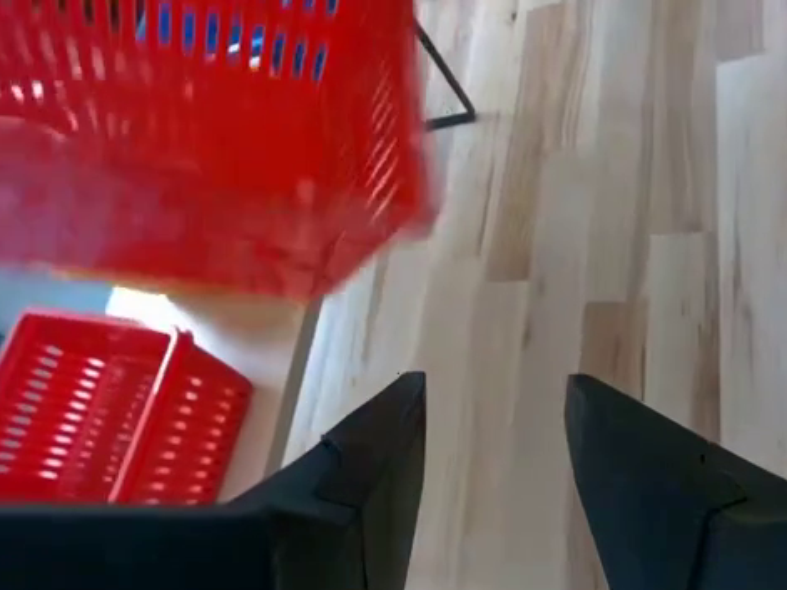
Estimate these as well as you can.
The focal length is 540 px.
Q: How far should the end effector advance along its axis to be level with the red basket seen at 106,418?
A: About 19.8 centimetres.
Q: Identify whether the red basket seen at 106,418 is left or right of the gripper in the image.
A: Left.
